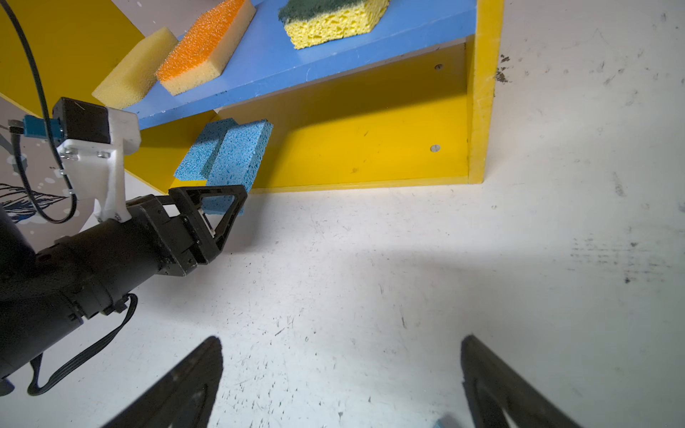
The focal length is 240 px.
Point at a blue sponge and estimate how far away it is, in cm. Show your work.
Pixel: (196, 165)
Edge pixels: (187, 180), (227, 118)
Size in the image = sqrt((227 - 187)^2 + (180 - 118)^2) = 74 px
Real size ≈ 12.6 cm
Distance = focal length * real size / size in the image = 240 * 12.6 / 74 = 40.9 cm
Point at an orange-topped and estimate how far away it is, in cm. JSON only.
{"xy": [196, 63], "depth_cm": 21.5}
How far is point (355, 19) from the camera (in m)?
0.146
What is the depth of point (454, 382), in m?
0.169
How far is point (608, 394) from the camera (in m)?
0.139
